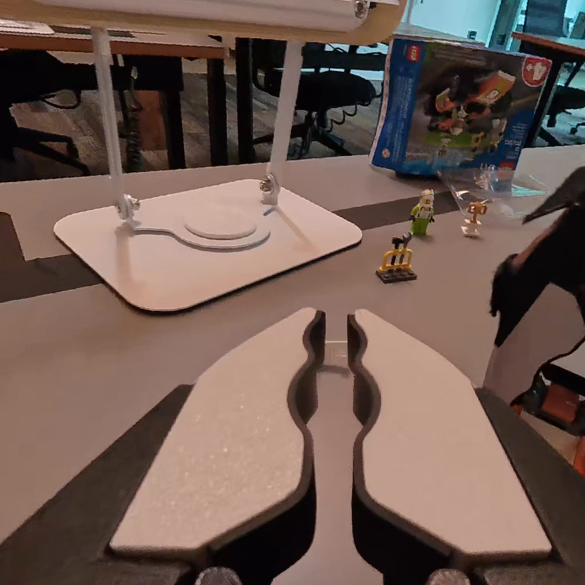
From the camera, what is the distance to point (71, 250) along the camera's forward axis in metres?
0.36

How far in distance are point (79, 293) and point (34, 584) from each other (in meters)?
0.28

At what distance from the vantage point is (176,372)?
26.1 centimetres

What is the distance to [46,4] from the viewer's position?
25.9 centimetres

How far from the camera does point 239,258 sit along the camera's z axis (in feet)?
1.21

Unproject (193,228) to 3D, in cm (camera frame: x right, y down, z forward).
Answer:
(-7.7, -4.9, 38.5)

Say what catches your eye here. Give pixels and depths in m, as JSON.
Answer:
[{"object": "green minifigure", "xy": [423, 213], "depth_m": 0.432}, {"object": "small trophy", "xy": [474, 218], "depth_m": 0.446}, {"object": "car", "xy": [559, 409], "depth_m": 0.218}, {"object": "yellow barrier build", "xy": [397, 261], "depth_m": 0.391}, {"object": "plastic bag", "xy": [488, 184], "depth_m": 0.532}, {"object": "white book stand", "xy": [207, 253], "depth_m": 0.371}]

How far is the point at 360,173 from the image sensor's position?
0.58m

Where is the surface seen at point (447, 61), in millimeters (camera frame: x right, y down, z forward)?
(181, -257, 518)

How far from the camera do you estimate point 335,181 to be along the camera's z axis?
546 mm

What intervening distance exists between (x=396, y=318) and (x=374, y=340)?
0.727 feet

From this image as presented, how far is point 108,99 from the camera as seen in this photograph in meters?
0.33

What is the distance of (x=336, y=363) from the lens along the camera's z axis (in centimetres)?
27.5
